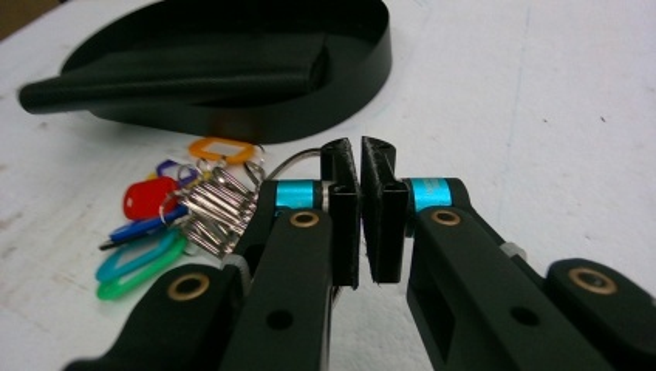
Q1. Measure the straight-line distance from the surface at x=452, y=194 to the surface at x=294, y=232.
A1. 44 millimeters

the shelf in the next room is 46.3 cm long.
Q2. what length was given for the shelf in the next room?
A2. 46.3 cm

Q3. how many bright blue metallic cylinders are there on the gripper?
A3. there are two, one on each side.

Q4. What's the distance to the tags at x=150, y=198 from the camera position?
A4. 182 millimeters

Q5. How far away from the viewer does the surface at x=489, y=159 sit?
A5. 169 millimeters

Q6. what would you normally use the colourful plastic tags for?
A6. they're normally used for labelling keys so you can tell them apart.

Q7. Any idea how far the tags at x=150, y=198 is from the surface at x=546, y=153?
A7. 205 millimeters

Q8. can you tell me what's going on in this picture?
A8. a black two-fingered gripper is in front of a bunch of colourful key tags on a metal ring, with a black oval tray-like object behind them on a white surface.

